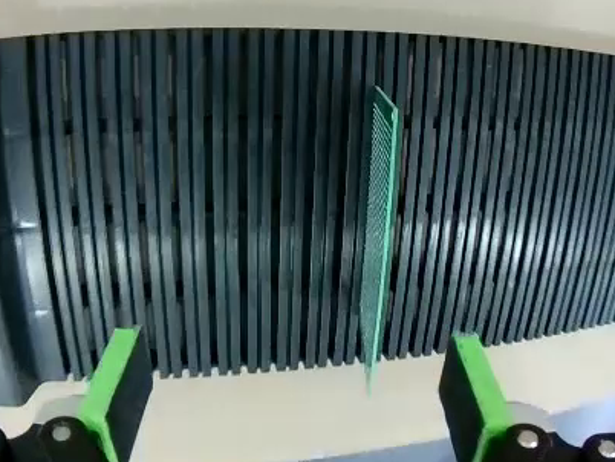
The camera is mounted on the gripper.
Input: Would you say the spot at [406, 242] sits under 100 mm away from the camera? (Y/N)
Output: N
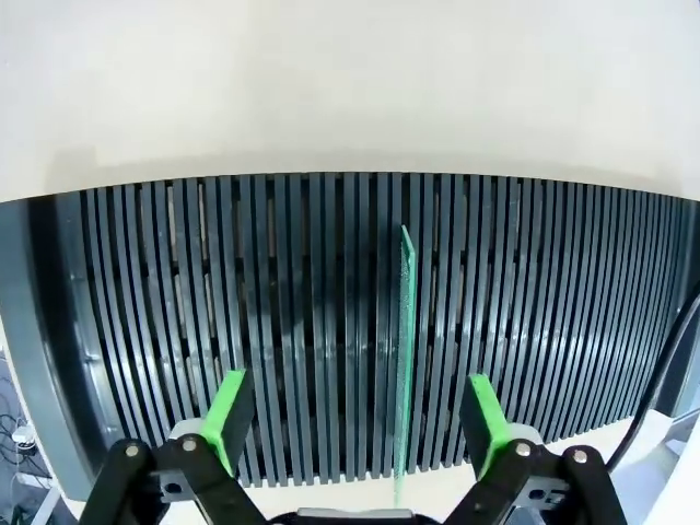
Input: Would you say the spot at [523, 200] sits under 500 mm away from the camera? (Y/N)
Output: Y
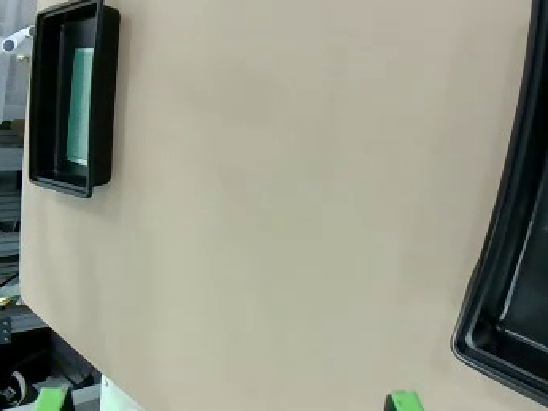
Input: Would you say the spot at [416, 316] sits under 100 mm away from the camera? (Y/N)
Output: N
